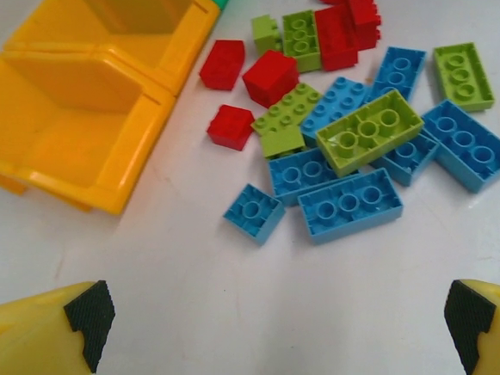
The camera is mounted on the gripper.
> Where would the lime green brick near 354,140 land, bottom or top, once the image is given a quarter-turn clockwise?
bottom
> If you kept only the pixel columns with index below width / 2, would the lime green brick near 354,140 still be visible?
no
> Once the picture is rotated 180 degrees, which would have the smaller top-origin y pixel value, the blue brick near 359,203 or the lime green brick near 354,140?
the blue brick
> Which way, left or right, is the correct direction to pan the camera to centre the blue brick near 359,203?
right
